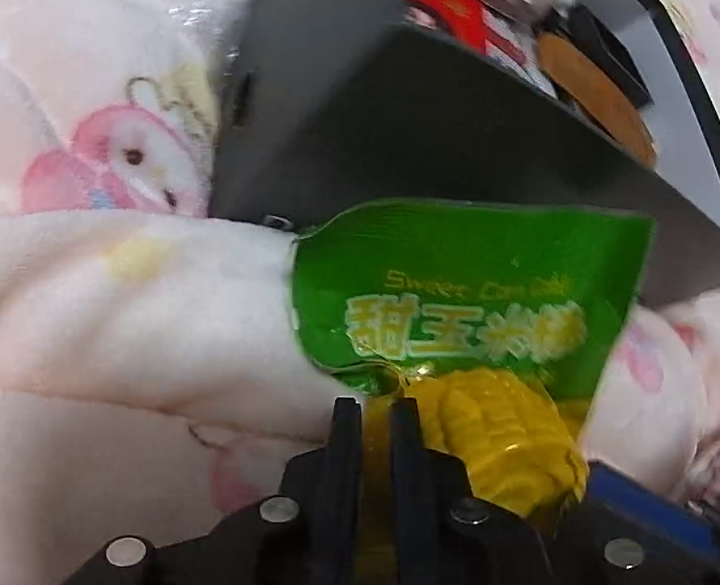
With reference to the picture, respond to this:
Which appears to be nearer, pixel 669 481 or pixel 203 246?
pixel 203 246

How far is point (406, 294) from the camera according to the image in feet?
0.41

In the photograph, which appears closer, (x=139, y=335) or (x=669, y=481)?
(x=139, y=335)

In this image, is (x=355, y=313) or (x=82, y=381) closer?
(x=82, y=381)

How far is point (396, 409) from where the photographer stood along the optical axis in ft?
0.36

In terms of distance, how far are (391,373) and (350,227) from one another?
38 mm

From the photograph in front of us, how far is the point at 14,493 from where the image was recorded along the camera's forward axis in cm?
8.4

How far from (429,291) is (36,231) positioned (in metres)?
0.10

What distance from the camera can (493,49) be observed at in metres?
0.21

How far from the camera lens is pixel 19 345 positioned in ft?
0.31

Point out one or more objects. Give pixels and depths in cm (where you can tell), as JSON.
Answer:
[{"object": "brown comb", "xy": [599, 92], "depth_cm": 25.5}, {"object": "corn snack bag", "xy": [470, 311], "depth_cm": 12.4}, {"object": "black box", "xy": [417, 125]}]

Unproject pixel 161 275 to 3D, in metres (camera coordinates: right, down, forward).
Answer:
(-0.048, -0.004, 0.114)

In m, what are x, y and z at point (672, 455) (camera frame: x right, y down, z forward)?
(0.145, 0.076, 0.189)

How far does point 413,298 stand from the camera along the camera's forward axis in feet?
0.41

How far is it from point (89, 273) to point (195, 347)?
0.03 metres

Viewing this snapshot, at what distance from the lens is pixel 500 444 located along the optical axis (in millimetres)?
95

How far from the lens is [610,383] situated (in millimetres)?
174

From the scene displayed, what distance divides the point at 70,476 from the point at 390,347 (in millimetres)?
85
